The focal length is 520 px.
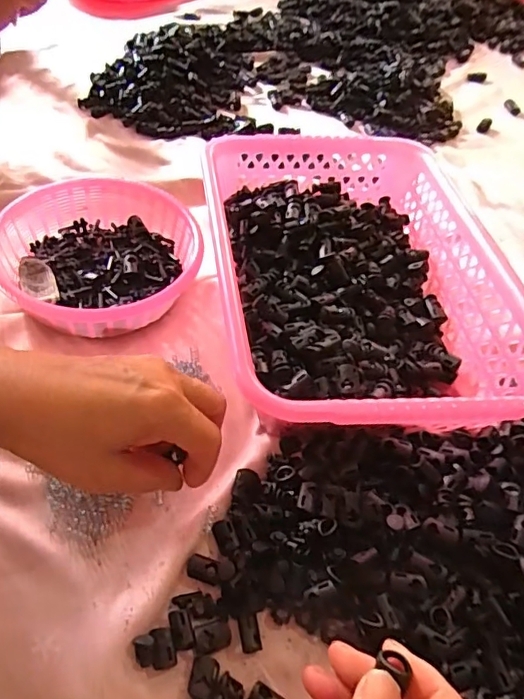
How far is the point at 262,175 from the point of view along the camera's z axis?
0.51 m

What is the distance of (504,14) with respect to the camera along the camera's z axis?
3.212ft

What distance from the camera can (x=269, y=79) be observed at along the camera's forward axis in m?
0.74

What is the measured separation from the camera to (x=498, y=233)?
565 mm

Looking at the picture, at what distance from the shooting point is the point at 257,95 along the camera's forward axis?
0.71 metres

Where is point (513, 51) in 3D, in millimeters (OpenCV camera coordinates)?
(393, -478, 910)

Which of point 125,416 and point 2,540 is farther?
point 2,540

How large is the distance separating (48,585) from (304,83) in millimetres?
705

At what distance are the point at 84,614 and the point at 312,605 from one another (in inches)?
5.10

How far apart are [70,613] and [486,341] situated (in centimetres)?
34.1

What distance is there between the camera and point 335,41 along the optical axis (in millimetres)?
793

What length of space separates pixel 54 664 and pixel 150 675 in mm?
51

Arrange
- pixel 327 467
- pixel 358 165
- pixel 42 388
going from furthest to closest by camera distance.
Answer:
1. pixel 358 165
2. pixel 327 467
3. pixel 42 388

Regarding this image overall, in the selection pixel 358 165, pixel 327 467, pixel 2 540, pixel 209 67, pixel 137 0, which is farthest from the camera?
pixel 137 0

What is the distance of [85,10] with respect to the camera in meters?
0.81

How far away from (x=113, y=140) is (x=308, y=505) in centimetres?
47.9

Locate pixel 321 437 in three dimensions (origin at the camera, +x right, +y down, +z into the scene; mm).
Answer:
(37, 60, 361)

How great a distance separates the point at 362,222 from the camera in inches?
19.20

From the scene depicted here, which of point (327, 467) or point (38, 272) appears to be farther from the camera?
point (38, 272)

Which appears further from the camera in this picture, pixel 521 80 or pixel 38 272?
pixel 521 80

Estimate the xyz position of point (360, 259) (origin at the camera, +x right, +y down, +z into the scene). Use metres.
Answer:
(0.080, -0.076, 0.461)

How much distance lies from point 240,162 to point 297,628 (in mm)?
389

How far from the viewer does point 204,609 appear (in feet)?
0.95
